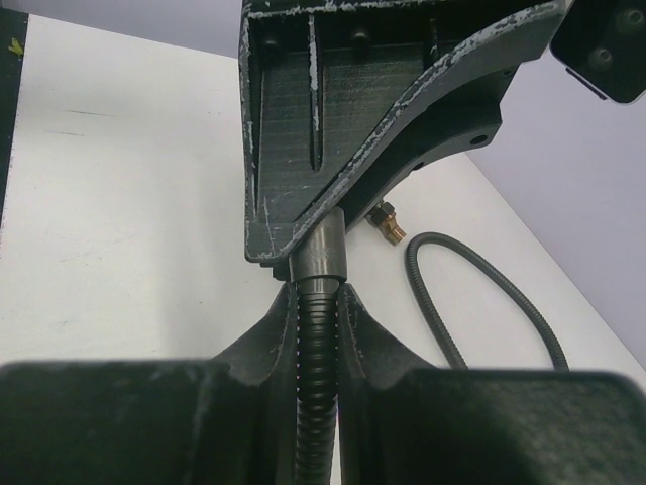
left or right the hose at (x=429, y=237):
Right
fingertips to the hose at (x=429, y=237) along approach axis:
25.6 cm
